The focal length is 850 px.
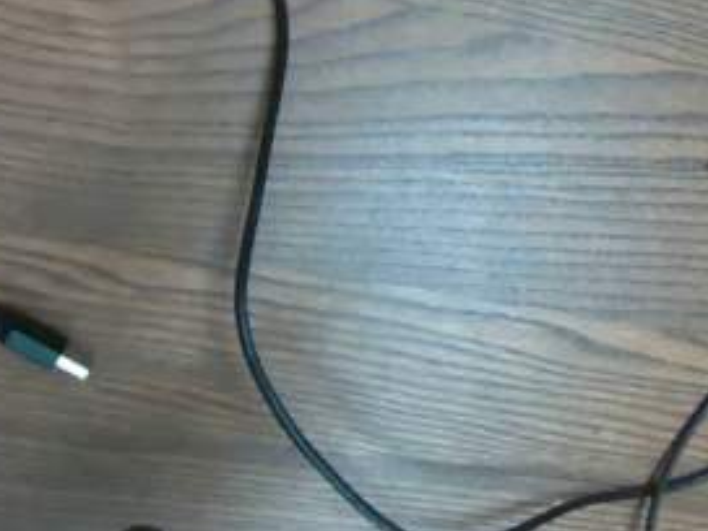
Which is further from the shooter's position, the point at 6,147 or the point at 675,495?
the point at 675,495

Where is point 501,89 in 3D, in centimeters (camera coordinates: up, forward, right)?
(7.7, 36.7, 6.5)

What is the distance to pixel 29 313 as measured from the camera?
35.0 centimetres

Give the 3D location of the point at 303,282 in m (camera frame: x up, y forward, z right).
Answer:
(-0.007, 0.360, -0.020)

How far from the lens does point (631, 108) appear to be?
37.3 centimetres

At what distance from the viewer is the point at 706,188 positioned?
37.6cm

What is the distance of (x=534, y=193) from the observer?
369 mm

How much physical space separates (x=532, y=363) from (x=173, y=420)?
15.4cm

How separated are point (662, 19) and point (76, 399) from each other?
11.85 inches

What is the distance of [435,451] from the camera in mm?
365

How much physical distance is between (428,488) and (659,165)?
0.587 ft

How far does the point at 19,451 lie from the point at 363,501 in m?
0.137

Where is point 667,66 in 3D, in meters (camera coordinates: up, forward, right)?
(0.092, 0.374, 0.144)

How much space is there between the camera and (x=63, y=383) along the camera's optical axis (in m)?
0.351

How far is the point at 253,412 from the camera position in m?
0.358

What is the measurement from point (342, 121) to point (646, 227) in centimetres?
14.5

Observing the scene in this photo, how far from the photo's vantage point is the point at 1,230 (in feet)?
1.144

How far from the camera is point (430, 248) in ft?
1.196

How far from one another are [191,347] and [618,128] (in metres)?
0.208

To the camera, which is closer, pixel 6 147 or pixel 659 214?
pixel 6 147
